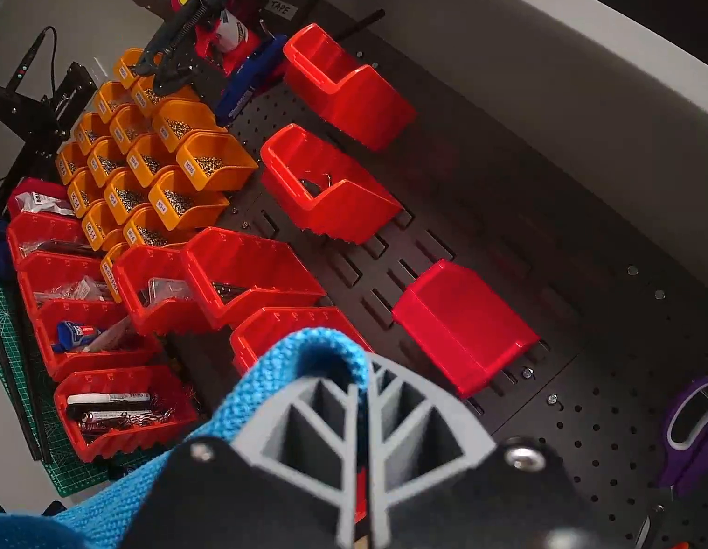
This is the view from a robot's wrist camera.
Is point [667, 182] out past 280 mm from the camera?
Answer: Yep
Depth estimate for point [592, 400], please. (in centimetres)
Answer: Point [592, 400] sits about 44.7 cm away.
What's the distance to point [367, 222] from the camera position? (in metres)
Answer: 0.537 m.
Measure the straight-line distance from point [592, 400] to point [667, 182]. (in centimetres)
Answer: Around 29.8 cm.
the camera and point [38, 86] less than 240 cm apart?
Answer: Yep
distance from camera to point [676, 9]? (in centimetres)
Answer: I'd estimate 37.1 cm.
